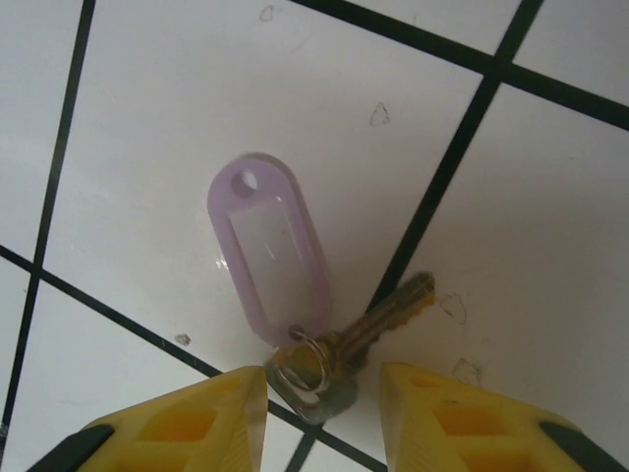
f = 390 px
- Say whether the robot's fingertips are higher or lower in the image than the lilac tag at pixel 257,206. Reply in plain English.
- The robot's fingertips are lower in the image.
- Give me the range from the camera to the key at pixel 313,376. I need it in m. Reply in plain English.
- Around 0.103 metres.
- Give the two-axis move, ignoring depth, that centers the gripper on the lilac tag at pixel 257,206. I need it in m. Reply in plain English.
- That's 0.017 metres left and 0.036 metres up.
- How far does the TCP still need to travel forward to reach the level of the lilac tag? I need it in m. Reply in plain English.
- About 0.024 metres along the axis.
